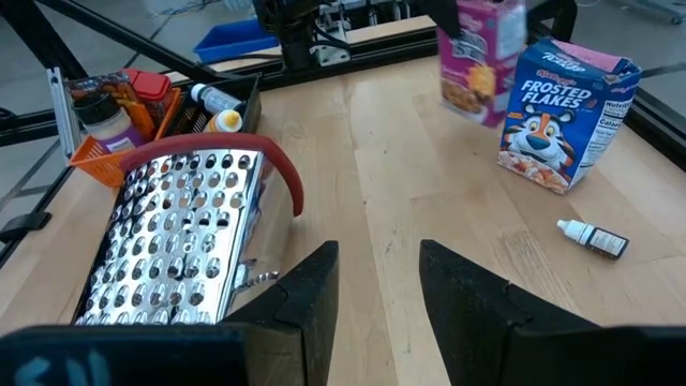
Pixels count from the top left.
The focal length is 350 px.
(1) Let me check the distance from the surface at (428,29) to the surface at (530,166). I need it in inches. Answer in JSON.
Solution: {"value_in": 15.4}
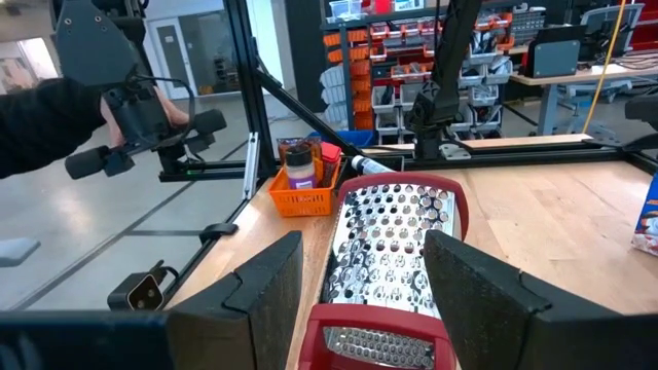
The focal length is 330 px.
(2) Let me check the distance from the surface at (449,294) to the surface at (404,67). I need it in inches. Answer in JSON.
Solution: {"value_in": 96.5}
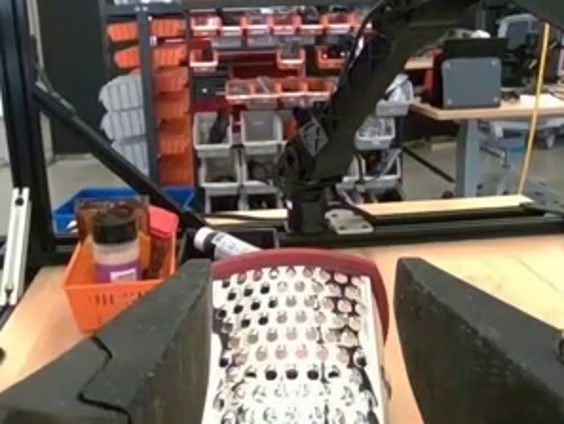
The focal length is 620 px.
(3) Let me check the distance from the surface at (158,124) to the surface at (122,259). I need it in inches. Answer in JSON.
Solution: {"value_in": 94.5}
